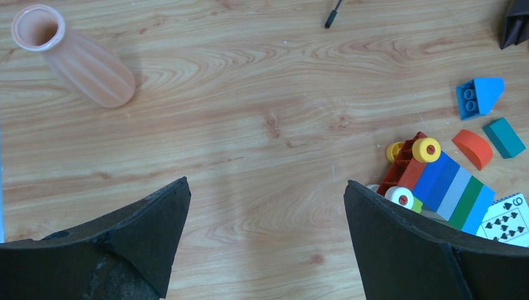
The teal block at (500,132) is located 367 mm from the end effector's fingertips.
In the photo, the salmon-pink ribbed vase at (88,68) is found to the left of the gripper.
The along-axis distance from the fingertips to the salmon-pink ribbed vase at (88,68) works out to 135 mm.
